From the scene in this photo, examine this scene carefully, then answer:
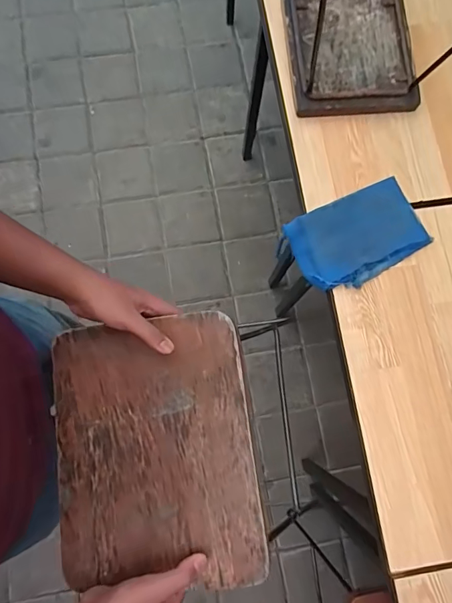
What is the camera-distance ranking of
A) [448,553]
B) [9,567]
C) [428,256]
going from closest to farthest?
[448,553], [428,256], [9,567]

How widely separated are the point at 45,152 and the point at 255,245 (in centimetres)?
89.5

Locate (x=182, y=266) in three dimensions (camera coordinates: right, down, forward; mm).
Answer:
(-162, -132, 1593)

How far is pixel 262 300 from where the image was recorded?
5.077 feet

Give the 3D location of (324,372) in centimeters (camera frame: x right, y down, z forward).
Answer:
(34.4, 24.8, 147.5)

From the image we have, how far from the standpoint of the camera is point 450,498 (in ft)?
2.33

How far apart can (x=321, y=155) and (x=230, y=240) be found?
0.79 metres

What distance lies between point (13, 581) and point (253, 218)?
4.815ft

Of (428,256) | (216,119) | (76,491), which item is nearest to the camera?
(76,491)

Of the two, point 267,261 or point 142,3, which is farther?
point 142,3

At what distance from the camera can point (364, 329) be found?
2.476ft

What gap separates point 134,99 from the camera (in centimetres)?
172.1

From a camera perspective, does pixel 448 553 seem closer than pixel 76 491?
No

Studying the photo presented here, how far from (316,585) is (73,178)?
1651 millimetres

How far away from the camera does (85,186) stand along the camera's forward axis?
1.62m

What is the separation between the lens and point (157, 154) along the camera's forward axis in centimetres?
166.0

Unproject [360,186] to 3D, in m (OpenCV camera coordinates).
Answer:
(0.256, -0.218, 0.803)

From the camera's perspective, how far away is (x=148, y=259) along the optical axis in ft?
5.24

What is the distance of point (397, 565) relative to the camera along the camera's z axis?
67.7cm

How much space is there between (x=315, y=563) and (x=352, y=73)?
1380 millimetres

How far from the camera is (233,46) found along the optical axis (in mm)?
1760

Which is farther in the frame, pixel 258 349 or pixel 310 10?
pixel 258 349

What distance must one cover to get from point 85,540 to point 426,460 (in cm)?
55.9
